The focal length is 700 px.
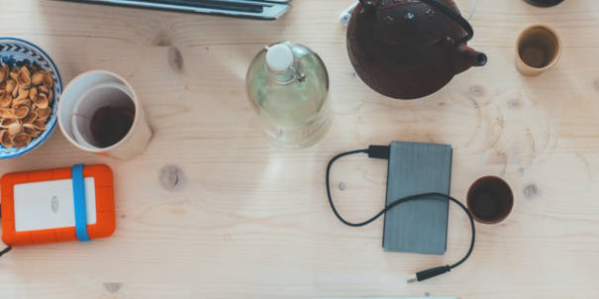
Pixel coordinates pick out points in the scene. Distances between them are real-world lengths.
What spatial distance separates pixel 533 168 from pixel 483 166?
7 centimetres

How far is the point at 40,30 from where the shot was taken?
3.70 ft

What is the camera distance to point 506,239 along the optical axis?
0.99 metres

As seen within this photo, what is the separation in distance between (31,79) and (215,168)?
282 millimetres

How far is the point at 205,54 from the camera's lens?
42.8 inches

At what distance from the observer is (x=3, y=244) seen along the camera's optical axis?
1.09m

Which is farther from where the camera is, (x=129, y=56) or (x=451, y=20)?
(x=129, y=56)

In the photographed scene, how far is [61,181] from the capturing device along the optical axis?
3.48 feet

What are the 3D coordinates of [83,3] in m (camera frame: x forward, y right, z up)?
(1.12, -0.32, 0.22)

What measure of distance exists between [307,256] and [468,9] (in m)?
0.44

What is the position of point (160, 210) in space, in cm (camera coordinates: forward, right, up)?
(106, -20, -9)

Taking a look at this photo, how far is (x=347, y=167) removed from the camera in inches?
40.6

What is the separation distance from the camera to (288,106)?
936 mm

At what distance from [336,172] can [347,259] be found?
5.1 inches

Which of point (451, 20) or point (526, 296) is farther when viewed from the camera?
point (526, 296)

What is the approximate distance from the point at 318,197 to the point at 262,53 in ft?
0.80

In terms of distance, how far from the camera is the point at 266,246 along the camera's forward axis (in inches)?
40.6

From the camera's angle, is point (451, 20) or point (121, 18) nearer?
point (451, 20)

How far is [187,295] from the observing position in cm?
103

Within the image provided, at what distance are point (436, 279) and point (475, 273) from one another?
0.06 metres

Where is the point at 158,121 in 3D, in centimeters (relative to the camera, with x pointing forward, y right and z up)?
(108, -21, 4)
